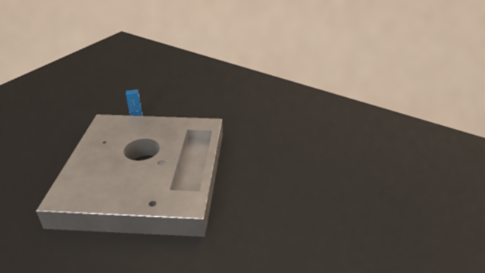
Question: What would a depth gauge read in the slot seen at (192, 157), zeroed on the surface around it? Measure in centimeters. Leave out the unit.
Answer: 1.8

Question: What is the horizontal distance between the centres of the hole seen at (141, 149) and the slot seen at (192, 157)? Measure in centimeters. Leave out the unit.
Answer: 7.9

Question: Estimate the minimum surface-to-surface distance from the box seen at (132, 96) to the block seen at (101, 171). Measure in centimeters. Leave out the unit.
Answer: 2.8

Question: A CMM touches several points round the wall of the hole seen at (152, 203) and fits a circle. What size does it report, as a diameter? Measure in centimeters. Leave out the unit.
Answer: 1.0

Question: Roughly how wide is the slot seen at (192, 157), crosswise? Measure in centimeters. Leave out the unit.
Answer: 3.9

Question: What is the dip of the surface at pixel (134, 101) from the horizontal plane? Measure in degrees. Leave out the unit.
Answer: 90

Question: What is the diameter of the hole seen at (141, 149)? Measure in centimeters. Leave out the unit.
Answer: 5.2

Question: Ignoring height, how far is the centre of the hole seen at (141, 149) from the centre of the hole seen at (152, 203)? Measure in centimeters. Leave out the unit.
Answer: 11.5

